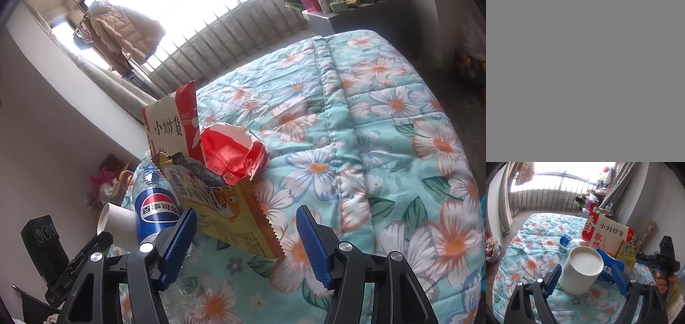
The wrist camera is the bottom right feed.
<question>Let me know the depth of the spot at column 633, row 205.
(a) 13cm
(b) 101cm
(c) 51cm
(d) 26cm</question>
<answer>b</answer>
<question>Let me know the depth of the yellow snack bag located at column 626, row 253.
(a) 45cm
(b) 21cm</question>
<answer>b</answer>
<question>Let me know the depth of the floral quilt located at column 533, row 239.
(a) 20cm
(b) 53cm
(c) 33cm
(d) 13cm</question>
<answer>a</answer>
